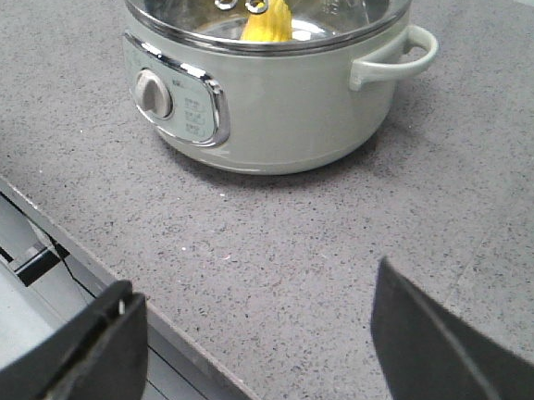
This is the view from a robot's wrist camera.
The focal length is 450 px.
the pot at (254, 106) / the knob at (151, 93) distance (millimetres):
83
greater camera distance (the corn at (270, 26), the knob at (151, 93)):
corn
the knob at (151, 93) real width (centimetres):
3.8
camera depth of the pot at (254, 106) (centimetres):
33.1
